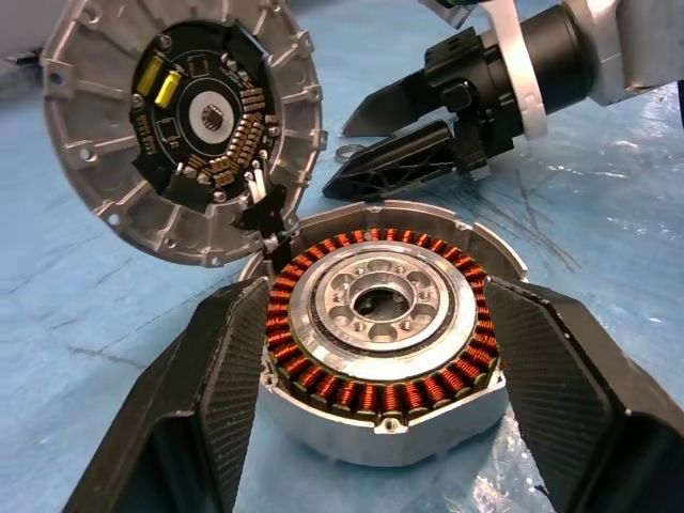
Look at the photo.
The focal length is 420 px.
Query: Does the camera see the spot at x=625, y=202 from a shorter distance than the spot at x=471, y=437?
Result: no
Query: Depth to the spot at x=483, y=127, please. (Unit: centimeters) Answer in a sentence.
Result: The camera is separated from the spot at x=483, y=127 by 20cm.
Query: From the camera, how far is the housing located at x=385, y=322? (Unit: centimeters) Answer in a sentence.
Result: The housing located at x=385, y=322 appears at a camera distance of 13cm.
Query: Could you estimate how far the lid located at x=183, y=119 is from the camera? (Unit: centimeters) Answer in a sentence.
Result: The distance between the lens and the lid located at x=183, y=119 is 13cm.
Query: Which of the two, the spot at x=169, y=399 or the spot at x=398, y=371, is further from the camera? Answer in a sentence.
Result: Between the spot at x=398, y=371 and the spot at x=169, y=399, the one that lies farther from the camera is the spot at x=398, y=371.
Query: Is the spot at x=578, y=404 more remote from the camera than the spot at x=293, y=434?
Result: no
